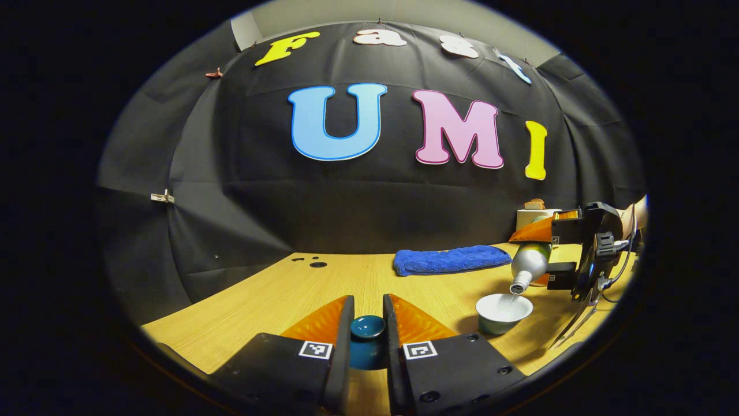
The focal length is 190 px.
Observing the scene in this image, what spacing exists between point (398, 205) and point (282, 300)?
0.458m

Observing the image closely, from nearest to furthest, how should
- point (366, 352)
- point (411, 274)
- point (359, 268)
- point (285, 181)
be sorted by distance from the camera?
point (366, 352)
point (411, 274)
point (359, 268)
point (285, 181)

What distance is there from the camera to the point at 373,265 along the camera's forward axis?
52.9cm

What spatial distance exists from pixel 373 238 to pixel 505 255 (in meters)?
0.430

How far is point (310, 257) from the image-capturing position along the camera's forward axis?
23.29 inches

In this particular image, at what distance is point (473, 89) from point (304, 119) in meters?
0.683

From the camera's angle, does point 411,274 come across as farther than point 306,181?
No

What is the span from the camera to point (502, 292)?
0.849 ft

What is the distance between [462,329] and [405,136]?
58.8 centimetres

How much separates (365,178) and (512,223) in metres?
0.652

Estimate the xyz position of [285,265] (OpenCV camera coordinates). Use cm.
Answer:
(-24.9, 18.2, 49.9)

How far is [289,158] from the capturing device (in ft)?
1.780

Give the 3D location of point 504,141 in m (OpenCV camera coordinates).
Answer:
(0.543, -0.320, 0.531)

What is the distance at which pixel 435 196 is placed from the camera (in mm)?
587

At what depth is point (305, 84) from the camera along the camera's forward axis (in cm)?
48.8

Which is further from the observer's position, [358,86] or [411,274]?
[358,86]

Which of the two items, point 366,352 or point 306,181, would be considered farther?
point 306,181

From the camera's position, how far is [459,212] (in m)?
0.598

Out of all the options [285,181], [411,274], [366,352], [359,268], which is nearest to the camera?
[366,352]

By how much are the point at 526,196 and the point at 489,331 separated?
72.1 cm

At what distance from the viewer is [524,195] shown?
0.573m

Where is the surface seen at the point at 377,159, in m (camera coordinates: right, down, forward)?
(0.032, -0.188, 0.558)

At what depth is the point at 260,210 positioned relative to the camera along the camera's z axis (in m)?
0.575
